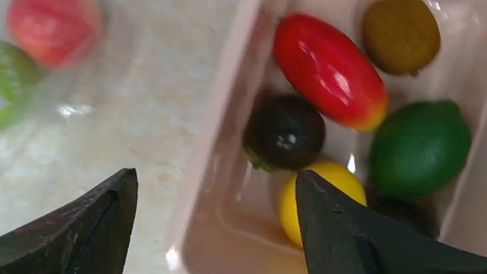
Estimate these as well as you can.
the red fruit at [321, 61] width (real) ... 6 cm
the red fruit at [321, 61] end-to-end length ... 11 cm
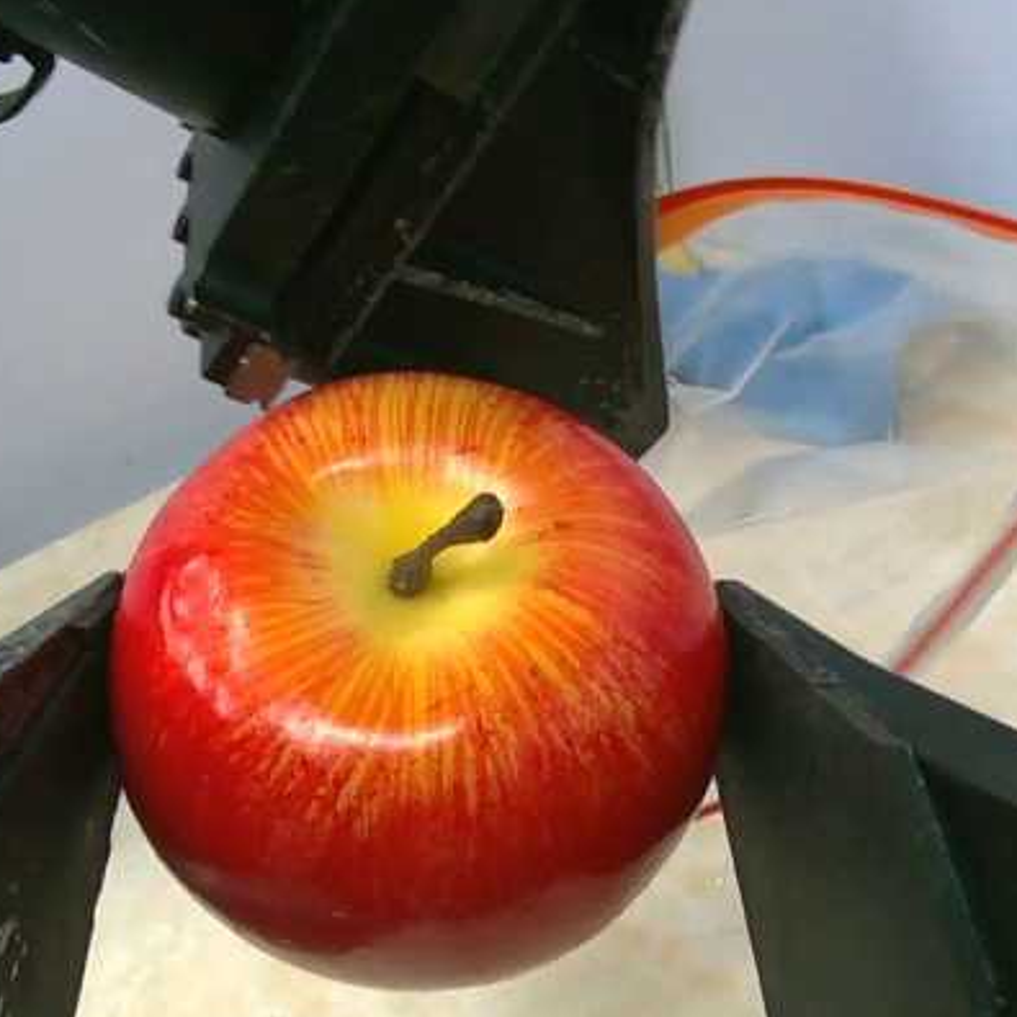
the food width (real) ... 7 cm
